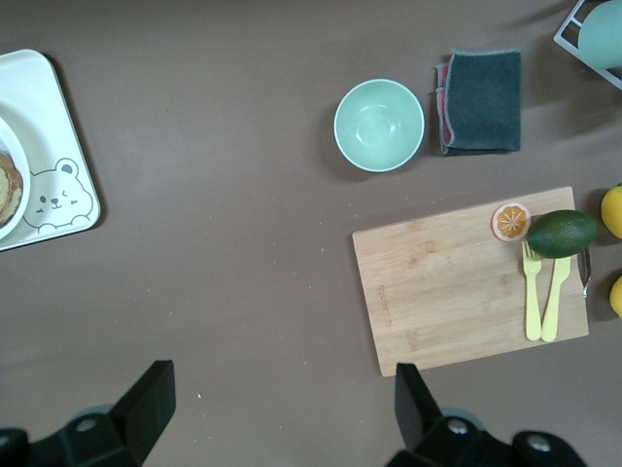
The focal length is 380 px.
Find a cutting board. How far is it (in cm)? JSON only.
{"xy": [466, 282], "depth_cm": 56.9}
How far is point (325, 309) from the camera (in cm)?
59.6
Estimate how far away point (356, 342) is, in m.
0.604
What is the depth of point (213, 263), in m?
0.589
